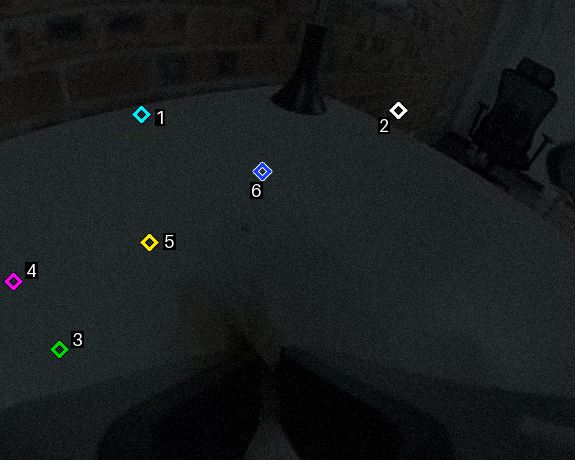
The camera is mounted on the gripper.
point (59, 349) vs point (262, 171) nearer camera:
point (59, 349)
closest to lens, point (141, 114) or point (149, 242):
point (149, 242)
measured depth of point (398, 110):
116.6 cm
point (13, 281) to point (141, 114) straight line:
26.6 cm
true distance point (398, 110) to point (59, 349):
136.7 cm
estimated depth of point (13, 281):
12.9 cm
